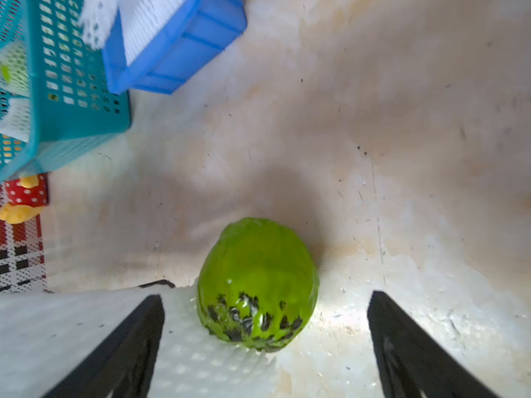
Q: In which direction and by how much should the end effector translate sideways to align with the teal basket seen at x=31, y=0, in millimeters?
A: 215 mm to the left
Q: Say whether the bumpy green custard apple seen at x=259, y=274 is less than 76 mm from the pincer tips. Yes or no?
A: Yes
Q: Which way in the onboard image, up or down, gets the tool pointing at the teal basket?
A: Up
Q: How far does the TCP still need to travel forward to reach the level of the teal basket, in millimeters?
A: 208 mm
